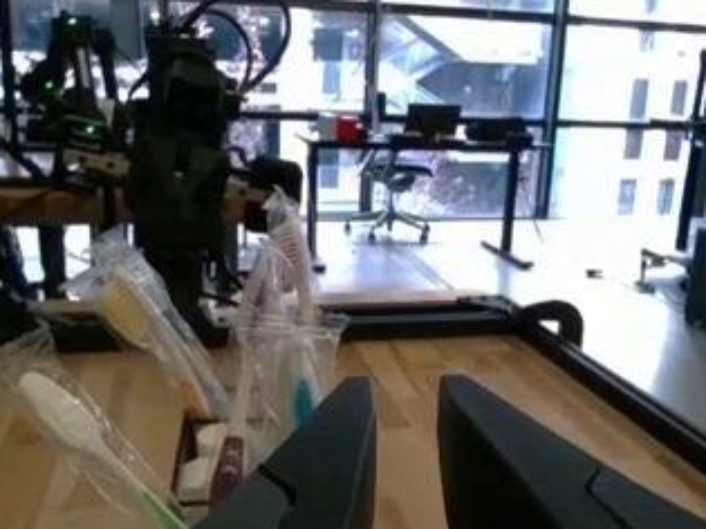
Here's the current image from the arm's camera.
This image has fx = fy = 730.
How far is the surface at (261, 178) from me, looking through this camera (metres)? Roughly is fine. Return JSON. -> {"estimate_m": 0.58}
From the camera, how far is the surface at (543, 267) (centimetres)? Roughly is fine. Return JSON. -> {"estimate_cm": 419}
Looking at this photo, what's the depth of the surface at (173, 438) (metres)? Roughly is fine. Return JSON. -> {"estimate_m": 0.54}
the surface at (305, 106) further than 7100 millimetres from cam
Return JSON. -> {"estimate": false}
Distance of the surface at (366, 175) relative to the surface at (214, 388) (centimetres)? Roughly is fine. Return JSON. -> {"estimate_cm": 419}
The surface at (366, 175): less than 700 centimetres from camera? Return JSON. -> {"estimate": true}
